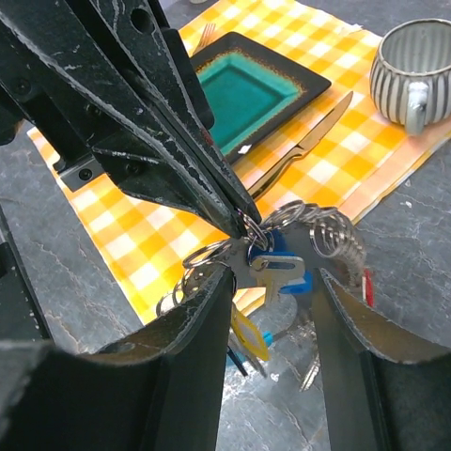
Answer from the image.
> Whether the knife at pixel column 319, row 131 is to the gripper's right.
yes
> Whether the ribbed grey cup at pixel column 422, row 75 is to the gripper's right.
yes
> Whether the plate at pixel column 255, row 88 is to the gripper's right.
no
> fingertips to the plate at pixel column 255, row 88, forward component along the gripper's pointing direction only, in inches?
14.4 in
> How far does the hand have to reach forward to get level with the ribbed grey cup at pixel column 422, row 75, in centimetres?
24.1 cm
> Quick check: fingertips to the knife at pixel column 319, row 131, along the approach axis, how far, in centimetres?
27.8 cm
